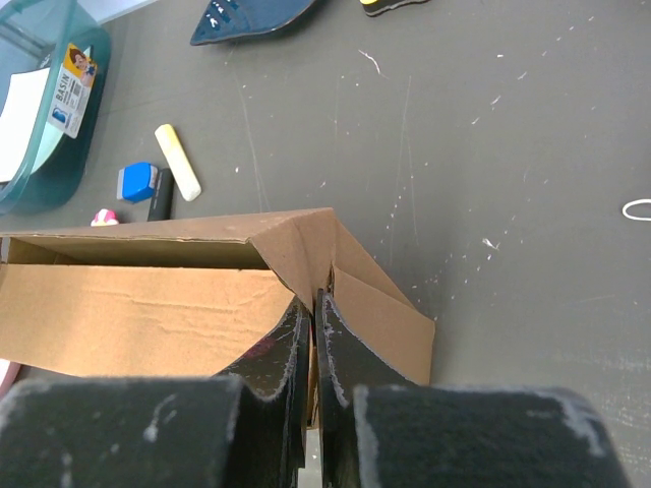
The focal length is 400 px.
If I pad the canvas so the box seen at (166, 297) ends up centred, which side needs no padding, left or right?
A) right B) left
Answer: A
In the camera view, is neither 'the gripper is left of the blue eraser' nor 'the blue eraser is right of the gripper' false?
A) no B) yes
Answer: A
Which side of centre would the box seen at (166, 297) appear on in a copy of this photo wrongly mirrored left-to-right once, left or right?
A) left B) right
Answer: B
